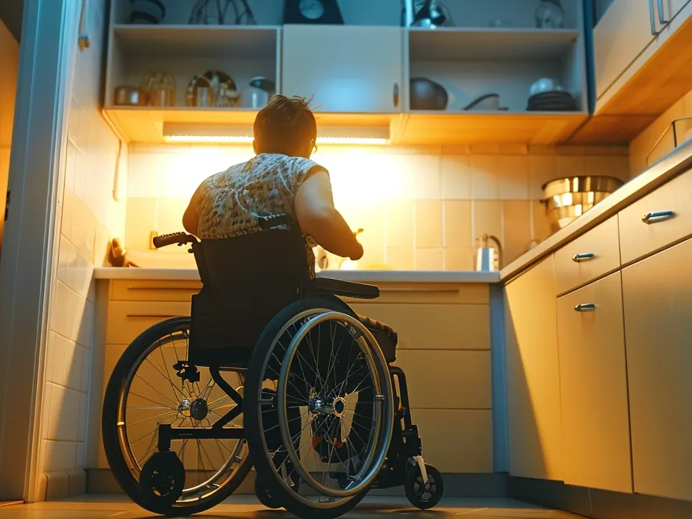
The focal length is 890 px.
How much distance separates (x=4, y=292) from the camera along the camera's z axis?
261 centimetres

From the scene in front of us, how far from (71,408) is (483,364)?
1437 millimetres

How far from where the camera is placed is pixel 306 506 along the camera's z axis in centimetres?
180

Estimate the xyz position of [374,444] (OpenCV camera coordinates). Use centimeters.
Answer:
(6, 42, 202)

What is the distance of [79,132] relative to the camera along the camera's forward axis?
3008mm

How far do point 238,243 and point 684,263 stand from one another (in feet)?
3.01

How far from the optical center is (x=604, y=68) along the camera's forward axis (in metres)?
3.37

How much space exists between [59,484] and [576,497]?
1571 mm

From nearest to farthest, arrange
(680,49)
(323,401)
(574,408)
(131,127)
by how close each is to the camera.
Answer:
(323,401) → (574,408) → (680,49) → (131,127)

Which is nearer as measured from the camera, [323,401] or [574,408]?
[323,401]

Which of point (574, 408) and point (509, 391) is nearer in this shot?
point (574, 408)

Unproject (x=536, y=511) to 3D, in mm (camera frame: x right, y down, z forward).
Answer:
(508, 675, 2418)

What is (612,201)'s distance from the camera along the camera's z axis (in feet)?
6.85

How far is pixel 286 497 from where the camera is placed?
5.75 ft

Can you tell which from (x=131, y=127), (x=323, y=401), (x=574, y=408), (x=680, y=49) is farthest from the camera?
(x=131, y=127)

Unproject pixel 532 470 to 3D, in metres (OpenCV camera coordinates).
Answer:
(0.58, 0.65, 2.80)

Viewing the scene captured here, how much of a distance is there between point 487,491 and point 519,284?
29.2 inches

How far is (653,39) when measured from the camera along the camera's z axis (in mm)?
2874

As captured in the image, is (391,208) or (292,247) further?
(391,208)

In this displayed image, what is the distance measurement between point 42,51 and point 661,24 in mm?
1929

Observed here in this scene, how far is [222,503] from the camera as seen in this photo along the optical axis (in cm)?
256

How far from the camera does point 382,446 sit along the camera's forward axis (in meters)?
2.03

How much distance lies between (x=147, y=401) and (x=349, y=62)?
4.94ft
